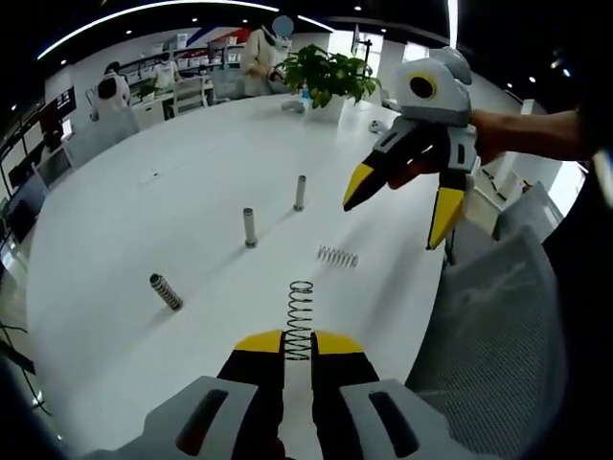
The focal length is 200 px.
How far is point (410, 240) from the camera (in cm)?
30.4
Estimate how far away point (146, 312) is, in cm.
17.7
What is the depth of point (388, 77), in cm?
344.8
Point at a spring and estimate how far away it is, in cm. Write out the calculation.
Location: (329, 254)
Edge pixels: (318, 252), (358, 262)
Size in pixels = sqrt((358 - 318)^2 + (262 - 252)^2) = 41 px
True size: about 5.5 cm
Depth = focal length * true size / size in pixels = 200 * 5.5 / 41 = 26.8 cm
